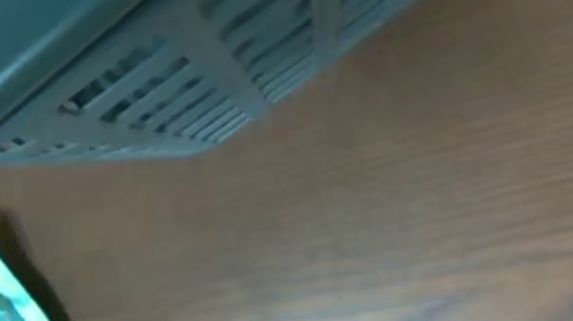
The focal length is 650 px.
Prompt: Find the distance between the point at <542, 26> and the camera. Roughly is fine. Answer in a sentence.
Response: The image puts the point at <542, 26> at a depth of 338 mm.

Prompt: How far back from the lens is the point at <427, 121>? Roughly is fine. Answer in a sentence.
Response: Measured from the camera, the point at <427, 121> is 338 mm away.

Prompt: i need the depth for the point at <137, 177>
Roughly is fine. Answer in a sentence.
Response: Relative to the camera, the point at <137, 177> sits at a depth of 350 mm.

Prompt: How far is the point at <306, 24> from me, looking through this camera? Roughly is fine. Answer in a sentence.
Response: The point at <306, 24> is at a depth of 205 mm.

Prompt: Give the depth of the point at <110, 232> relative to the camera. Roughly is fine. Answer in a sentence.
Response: The distance from the camera to the point at <110, 232> comes out to 348 mm.

